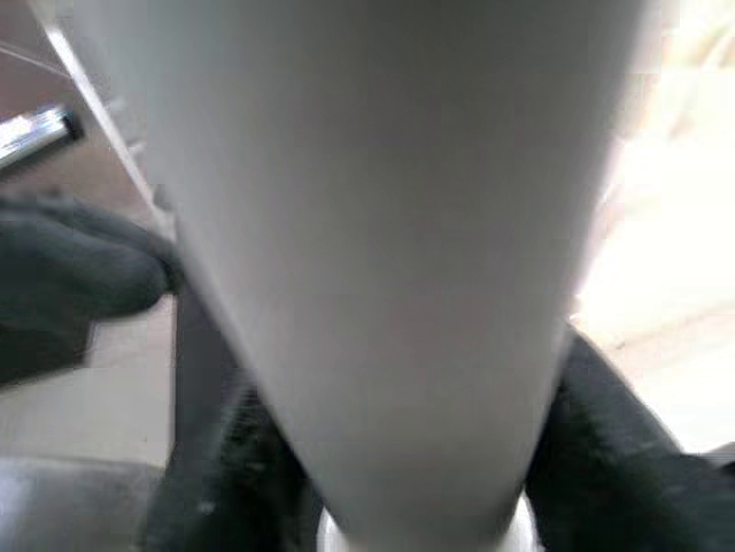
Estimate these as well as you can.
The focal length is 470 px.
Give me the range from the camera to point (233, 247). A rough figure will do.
2 inches
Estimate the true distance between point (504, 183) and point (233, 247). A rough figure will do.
1 inch
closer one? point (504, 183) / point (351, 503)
Point (504, 183)
